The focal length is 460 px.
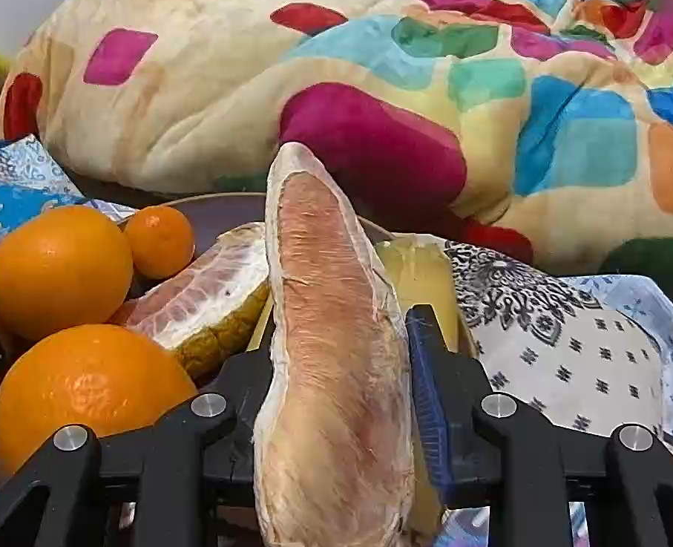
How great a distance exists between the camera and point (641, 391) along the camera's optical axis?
0.541ft

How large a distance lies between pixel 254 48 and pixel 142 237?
0.316 meters

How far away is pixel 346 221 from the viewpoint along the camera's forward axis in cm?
11.2

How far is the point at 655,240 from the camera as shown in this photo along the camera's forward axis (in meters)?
0.318

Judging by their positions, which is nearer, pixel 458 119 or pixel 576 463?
pixel 576 463

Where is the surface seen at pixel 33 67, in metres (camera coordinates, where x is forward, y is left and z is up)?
(0.508, 0.445, 0.279)

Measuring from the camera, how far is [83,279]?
147 mm

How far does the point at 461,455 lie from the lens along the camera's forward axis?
7.4 centimetres

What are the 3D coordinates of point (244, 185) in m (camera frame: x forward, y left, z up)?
(0.383, 0.079, 0.074)

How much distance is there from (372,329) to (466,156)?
0.284m

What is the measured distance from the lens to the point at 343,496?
7.9cm

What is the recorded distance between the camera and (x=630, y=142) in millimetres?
344

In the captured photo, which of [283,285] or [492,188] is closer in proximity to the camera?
[283,285]

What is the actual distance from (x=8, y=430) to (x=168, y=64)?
1.407 ft

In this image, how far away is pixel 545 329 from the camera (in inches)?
7.08

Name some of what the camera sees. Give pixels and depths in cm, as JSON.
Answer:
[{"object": "pomelo slice", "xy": [335, 384], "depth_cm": 8.8}]

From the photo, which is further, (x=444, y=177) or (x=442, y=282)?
(x=444, y=177)

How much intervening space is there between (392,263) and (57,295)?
0.390 ft
